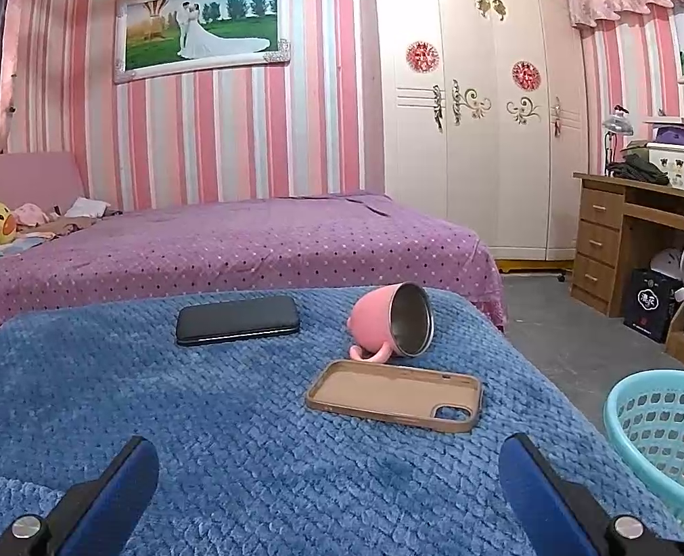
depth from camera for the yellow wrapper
not in the image
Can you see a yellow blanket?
nope
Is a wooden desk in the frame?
yep
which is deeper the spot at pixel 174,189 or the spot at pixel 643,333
the spot at pixel 174,189
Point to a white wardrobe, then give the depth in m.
482,116, 2.47 meters
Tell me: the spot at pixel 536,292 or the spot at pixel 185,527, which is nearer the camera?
the spot at pixel 185,527
